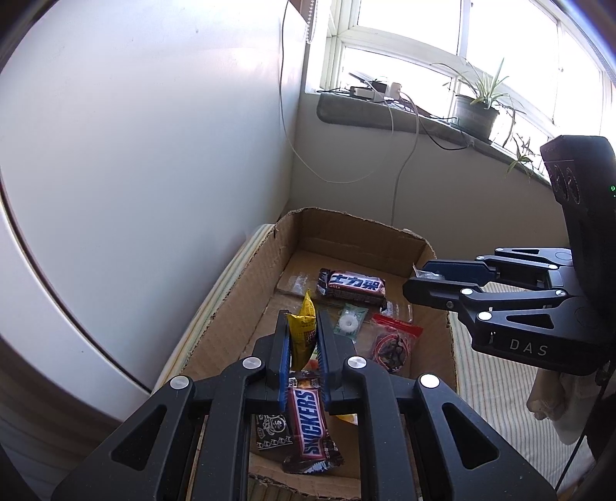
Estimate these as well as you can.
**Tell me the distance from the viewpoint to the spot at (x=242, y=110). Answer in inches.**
around 10.1 inches

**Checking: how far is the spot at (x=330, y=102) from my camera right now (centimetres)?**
around 50.5 centimetres

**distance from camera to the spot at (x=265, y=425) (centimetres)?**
around 13.2 centimetres

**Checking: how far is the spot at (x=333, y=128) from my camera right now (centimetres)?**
around 54.5 centimetres

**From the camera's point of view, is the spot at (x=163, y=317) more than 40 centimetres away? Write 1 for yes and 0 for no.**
0

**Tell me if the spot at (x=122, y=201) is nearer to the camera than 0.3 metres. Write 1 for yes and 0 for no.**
1

